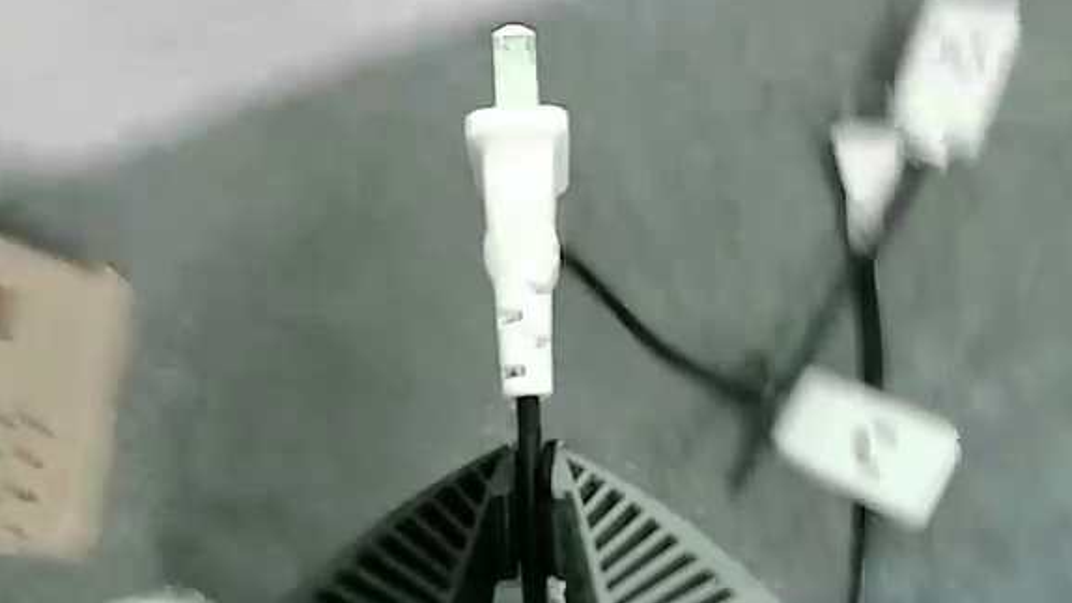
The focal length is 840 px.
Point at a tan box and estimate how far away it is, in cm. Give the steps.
Pixel: (34, 394)
Opposite edges: (50, 254), (50, 555)
Size in the image = 555 - 254 = 301 px
Real size ~ 14.1 cm
Distance = focal length * real size / size in the image = 840 * 14.1 / 301 = 39.3 cm
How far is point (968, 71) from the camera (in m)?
0.294
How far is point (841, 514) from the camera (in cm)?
27.7
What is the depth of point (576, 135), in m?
0.354
